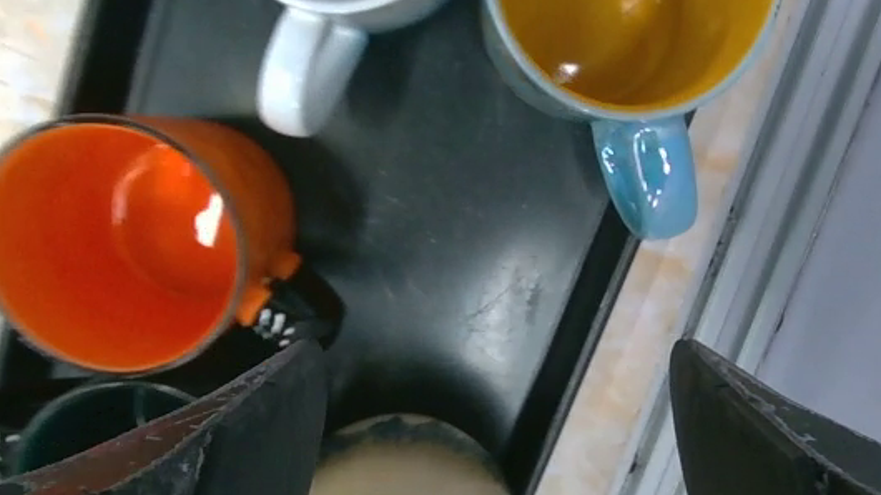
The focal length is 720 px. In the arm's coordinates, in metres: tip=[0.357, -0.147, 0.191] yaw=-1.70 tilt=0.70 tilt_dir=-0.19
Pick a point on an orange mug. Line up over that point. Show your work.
Orange mug: pixel (130, 235)
Spot straight below the gripper: (480, 238)
Gap right in the picture ≈ -0.152 m
Gap up in the picture ≈ 0.001 m
Picture right, in the arm's axes = (cos(yaw), sin(yaw)) = (cos(-1.70), sin(-1.70)) = (-0.129, -0.992)
Picture up, in the arm's axes = (-sin(yaw), cos(yaw)) = (0.992, -0.129)
Move = gap right * picture right + gap up * picture up = -0.152 * (-0.129, -0.992) + 0.001 * (0.992, -0.129) = (0.021, 0.151) m
Goal = tip + move = (0.357, -0.147) + (0.021, 0.151) = (0.378, 0.004) m
Length of the move = sqrt(0.021^2 + 0.151^2) = 0.152 m
Already lined up (within 0.02 m)? 0.152 >= 0.02, so no
